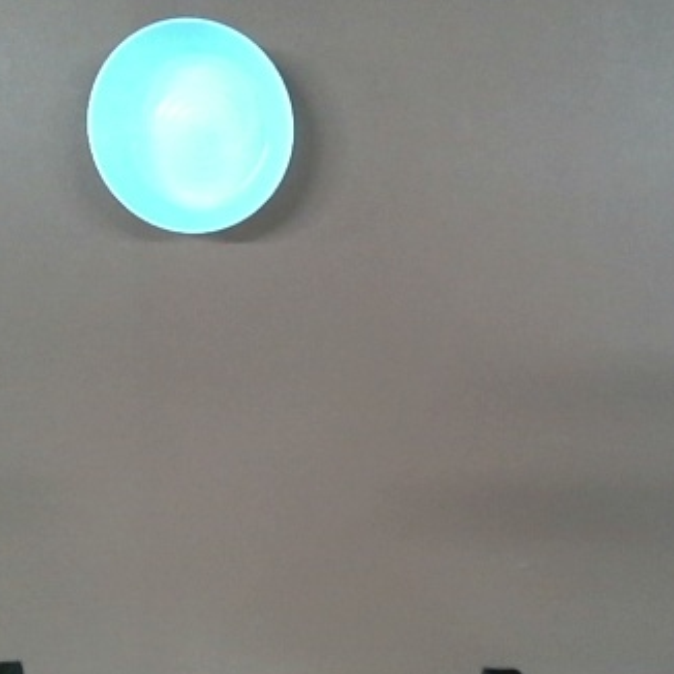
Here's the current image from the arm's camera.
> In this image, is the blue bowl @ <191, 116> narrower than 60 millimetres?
No.
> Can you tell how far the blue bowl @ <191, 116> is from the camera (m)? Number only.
0.486
